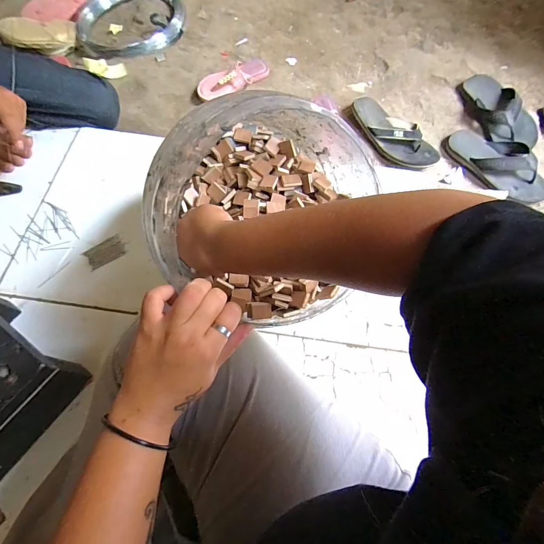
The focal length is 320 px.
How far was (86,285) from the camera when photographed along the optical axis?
573mm

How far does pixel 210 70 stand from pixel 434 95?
2.084 feet

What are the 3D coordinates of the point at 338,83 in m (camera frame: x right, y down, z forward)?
(0.191, -0.543, 0.927)

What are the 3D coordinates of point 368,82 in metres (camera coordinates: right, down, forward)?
(0.278, -0.545, 0.926)

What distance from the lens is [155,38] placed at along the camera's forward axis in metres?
1.005

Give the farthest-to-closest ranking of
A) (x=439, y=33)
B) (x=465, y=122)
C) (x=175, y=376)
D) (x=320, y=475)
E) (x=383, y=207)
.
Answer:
(x=439, y=33) → (x=465, y=122) → (x=320, y=475) → (x=175, y=376) → (x=383, y=207)

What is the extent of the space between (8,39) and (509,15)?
1536 millimetres

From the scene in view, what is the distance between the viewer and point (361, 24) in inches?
40.19

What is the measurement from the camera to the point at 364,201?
0.228 metres

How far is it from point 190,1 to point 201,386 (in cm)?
130.4

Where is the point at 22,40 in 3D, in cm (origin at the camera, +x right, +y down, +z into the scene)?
(-72.6, -67.2, 93.6)

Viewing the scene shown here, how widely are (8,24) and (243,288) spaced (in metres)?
1.152

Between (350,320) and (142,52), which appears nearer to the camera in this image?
(350,320)

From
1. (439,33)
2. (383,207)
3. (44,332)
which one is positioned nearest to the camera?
(383,207)

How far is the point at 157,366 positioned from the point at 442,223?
22.8cm

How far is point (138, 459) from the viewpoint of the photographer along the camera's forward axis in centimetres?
24.6

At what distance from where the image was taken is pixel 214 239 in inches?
11.87

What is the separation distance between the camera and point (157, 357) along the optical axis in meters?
0.256

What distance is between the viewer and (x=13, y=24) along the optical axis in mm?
926

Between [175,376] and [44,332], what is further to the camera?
[44,332]

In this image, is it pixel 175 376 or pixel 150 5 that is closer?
pixel 175 376

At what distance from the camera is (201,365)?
25.8 centimetres
